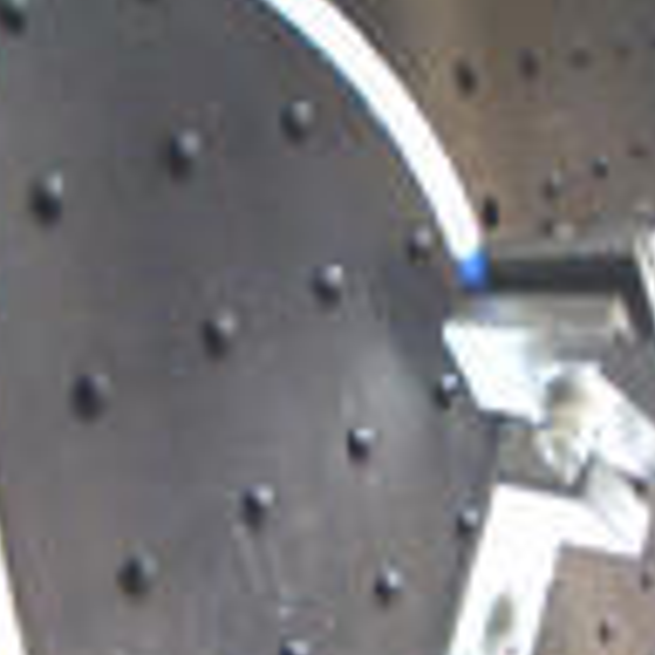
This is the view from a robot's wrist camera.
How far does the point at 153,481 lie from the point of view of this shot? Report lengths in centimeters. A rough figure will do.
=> Its depth is about 12 centimeters.
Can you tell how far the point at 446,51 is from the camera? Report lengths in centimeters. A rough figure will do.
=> About 16 centimeters.
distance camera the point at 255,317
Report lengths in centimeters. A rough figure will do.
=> The point at 255,317 sits about 13 centimeters away.
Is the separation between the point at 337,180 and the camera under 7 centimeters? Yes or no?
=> no
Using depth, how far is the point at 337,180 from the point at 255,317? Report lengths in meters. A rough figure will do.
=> I get 0.03 meters.
